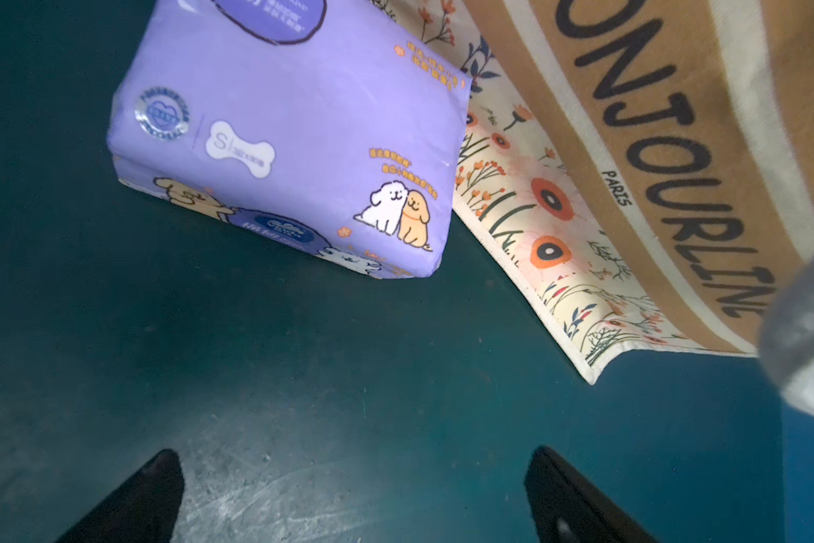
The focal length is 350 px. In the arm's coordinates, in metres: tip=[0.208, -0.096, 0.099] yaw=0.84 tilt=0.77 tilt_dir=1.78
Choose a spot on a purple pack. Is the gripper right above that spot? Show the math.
Purple pack: at (289, 134)
Spot straight below the gripper: (269, 371)
Gap right in the picture ≈ -0.012 m (measured in the arm's xy plane; from this camera angle, the point appears right of the landing spot)
Gap up in the picture ≈ 0.087 m
Picture right, in the arm's axes = (cos(yaw), sin(yaw)) = (cos(0.84), sin(0.84)) = (0.667, 0.745)
Picture up, in the arm's axes = (-sin(yaw), cos(yaw)) = (-0.745, 0.667)
Move = gap right × picture right + gap up × picture up = -0.012 × (0.667, 0.745) + 0.087 × (-0.745, 0.667) = (-0.073, 0.049) m
Goal = tip + move = (0.208, -0.096) + (-0.073, 0.049) = (0.135, -0.047) m
Length of the move = √((-0.073)² + 0.049²) = 0.088 m
Lined up (within 0.02 m)? 0.088 ≥ 0.02, so no
